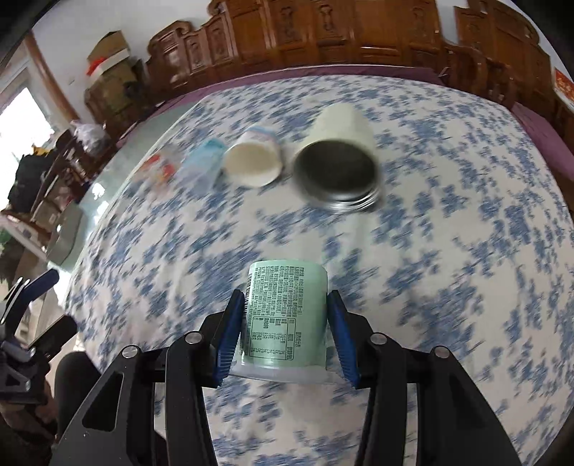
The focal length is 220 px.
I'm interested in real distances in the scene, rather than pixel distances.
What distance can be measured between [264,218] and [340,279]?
114mm

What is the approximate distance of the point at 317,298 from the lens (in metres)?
0.11

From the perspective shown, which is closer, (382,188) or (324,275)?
(324,275)

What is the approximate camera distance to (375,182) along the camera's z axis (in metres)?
0.20

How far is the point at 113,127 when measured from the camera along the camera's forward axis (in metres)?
1.15

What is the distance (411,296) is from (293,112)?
388mm

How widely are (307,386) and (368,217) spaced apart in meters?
0.18

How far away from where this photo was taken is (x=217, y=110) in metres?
0.50

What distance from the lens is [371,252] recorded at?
203 mm

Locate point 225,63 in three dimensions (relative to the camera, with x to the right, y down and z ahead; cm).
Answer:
(-38.7, -115.2, 104.0)

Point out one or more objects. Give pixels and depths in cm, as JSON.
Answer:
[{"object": "floral tablecloth", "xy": [448, 251], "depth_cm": 17.9}, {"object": "green printed cup", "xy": [285, 315], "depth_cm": 10.0}]

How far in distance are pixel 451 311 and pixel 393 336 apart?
6.2 cm

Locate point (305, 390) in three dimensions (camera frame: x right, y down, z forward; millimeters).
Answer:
(16, 123, 153)

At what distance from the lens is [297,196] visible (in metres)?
0.26

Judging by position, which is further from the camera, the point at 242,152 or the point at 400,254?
the point at 242,152

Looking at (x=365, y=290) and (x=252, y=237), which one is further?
(x=252, y=237)

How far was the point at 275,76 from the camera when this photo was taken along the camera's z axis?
0.90 meters

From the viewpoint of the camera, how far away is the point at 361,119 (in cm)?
21.0
